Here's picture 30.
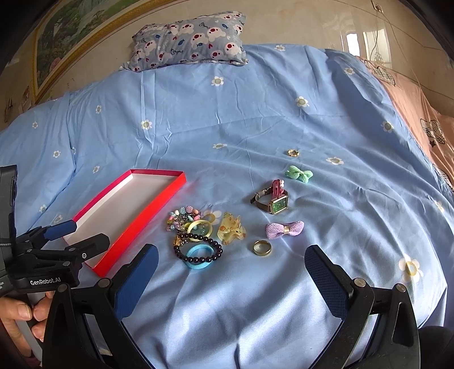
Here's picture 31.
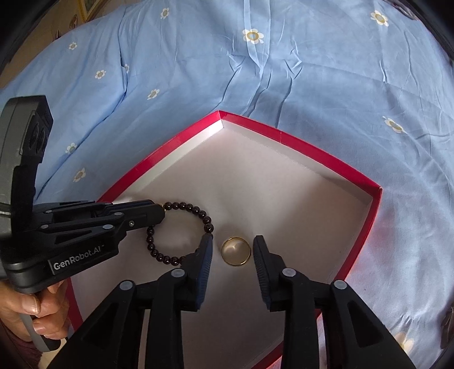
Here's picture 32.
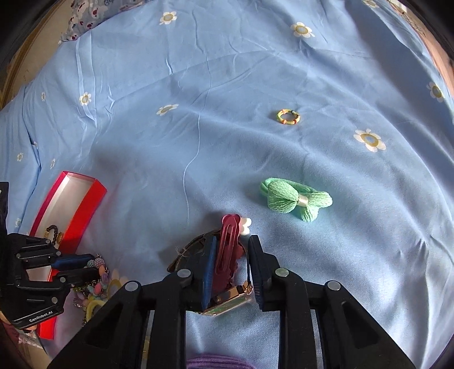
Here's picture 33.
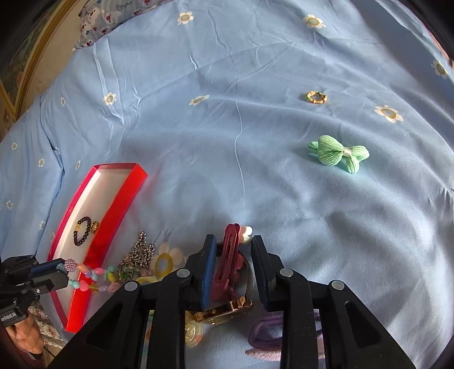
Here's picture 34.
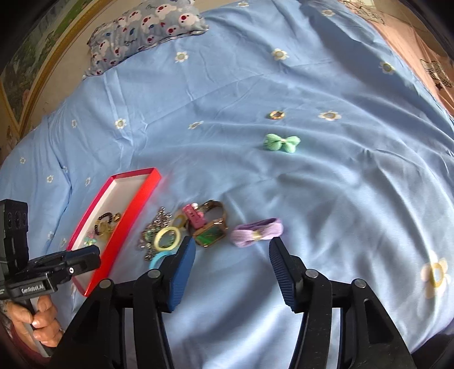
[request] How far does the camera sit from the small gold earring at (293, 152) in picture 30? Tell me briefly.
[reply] About 427 mm from the camera.
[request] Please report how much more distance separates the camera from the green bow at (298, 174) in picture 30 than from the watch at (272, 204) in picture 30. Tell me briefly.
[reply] By about 41 mm.
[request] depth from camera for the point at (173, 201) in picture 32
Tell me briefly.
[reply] Maybe 161 mm.
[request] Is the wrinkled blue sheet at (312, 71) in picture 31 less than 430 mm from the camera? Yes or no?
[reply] yes
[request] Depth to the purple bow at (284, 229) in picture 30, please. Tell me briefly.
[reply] Maybe 207 mm.
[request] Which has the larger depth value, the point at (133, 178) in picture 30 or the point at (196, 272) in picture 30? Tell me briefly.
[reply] My answer is the point at (133, 178) in picture 30.
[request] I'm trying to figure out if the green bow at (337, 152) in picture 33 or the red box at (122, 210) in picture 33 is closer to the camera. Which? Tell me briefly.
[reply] That would be the green bow.
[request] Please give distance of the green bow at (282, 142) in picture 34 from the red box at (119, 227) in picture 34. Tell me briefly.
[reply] ~290 mm
